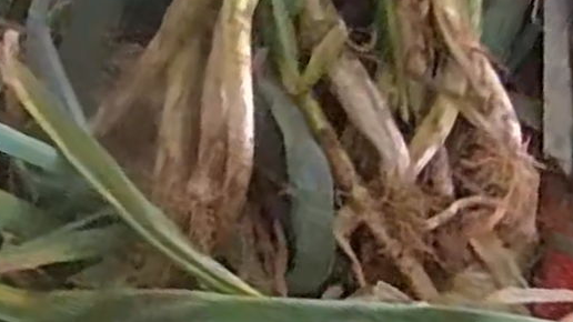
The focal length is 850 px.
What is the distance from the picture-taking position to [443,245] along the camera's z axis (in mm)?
769

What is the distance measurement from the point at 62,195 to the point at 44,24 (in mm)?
185

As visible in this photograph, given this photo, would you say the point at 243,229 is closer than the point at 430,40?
Yes

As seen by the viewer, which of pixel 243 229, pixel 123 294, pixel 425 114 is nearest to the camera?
pixel 123 294

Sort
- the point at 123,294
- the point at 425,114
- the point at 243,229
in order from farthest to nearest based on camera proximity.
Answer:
1. the point at 425,114
2. the point at 243,229
3. the point at 123,294

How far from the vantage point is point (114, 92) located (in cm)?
75.5

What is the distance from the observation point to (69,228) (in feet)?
2.253

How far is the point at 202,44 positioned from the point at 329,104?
14.0 cm

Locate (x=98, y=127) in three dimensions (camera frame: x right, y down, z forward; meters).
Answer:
(-0.169, -0.030, 0.746)

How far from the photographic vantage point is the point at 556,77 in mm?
865

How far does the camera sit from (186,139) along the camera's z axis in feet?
2.387

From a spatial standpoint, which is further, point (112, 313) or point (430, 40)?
point (430, 40)

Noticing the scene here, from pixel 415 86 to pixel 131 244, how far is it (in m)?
0.301

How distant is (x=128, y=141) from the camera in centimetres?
75.3

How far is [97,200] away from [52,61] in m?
0.158

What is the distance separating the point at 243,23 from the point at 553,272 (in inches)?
13.61

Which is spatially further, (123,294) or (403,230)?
(403,230)

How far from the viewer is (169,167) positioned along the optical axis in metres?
0.714

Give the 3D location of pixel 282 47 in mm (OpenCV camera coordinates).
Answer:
(-4, -103, 767)

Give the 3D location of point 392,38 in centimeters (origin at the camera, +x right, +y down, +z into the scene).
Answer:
(9.7, -11.3, 79.3)

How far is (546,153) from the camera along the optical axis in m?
0.831

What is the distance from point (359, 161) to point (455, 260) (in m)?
0.124

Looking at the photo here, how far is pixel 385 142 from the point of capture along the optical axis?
0.733 m
